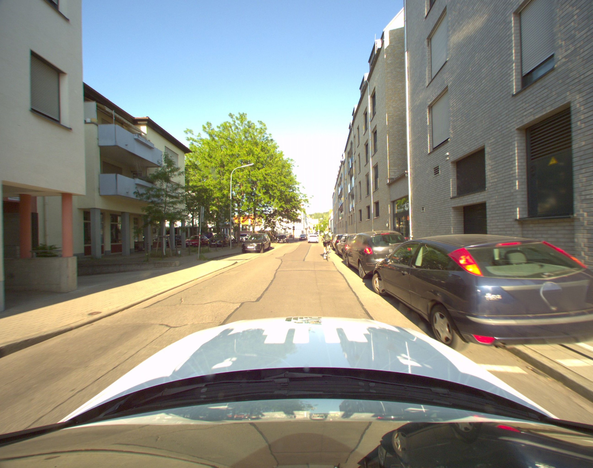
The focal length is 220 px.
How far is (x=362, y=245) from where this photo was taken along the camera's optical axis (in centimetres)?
776

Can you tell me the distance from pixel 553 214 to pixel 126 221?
19.4 m

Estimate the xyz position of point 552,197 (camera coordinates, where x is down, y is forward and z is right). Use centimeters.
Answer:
(-76, 490, 556)

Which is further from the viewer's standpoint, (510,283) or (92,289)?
(92,289)

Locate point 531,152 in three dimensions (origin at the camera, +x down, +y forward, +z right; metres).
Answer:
(-1.92, 5.40, 5.62)

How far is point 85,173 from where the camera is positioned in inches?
252

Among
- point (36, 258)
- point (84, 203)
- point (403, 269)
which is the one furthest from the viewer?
point (84, 203)

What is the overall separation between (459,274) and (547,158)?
4.68 meters

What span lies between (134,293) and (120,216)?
13.7m

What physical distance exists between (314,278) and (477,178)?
612cm

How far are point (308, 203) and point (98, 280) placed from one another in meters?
26.5

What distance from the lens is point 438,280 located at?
10.1 feet

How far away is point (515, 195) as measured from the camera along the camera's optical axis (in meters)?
5.54

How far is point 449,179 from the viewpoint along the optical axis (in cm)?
814

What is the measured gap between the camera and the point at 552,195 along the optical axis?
193 inches

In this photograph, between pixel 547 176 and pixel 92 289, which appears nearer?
pixel 547 176

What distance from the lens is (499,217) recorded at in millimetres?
6016

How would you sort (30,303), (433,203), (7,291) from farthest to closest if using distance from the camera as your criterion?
1. (433,203)
2. (30,303)
3. (7,291)

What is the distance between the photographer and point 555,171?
4825 mm

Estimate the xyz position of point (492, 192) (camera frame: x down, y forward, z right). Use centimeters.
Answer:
(-111, 624, 539)

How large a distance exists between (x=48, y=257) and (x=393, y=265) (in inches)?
350

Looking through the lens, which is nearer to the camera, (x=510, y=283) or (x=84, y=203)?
(x=510, y=283)

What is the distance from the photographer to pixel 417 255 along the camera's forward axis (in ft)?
12.7
